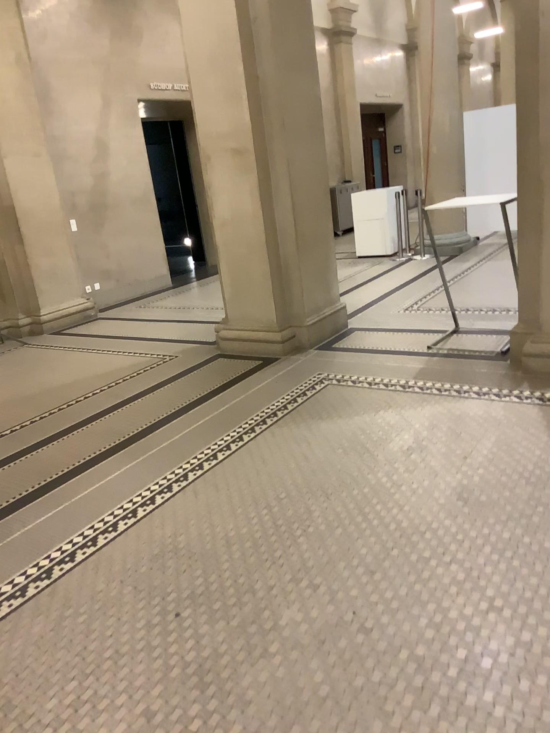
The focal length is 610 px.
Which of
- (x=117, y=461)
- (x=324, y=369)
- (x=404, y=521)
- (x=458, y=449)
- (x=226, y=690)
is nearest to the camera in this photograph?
(x=226, y=690)

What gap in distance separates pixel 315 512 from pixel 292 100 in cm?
340

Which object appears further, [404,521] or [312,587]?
[404,521]

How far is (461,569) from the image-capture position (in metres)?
2.27

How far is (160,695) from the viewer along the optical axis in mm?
1900

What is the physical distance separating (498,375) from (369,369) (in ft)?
2.98

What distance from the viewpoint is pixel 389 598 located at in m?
2.18

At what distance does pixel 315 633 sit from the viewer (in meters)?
2.07

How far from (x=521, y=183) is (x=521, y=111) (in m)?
0.46

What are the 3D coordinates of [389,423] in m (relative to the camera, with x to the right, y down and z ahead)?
(0.69, 0.39, 3.60)

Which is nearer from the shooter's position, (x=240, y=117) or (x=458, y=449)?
(x=458, y=449)

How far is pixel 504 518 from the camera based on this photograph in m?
2.56

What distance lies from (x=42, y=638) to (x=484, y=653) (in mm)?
1524

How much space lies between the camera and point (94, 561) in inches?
104

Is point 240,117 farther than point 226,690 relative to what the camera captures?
Yes

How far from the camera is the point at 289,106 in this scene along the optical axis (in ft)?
15.8

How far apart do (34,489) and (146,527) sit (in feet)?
2.96

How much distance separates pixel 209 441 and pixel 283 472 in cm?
67

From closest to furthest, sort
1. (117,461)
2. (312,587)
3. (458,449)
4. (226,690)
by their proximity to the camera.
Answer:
(226,690), (312,587), (458,449), (117,461)

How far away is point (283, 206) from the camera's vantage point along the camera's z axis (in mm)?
4953

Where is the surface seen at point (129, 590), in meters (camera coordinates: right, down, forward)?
(-0.57, 0.92, 2.42)

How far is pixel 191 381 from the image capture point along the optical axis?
4797 millimetres

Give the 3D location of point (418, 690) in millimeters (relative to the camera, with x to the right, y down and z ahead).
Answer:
(427, 980, 1797)
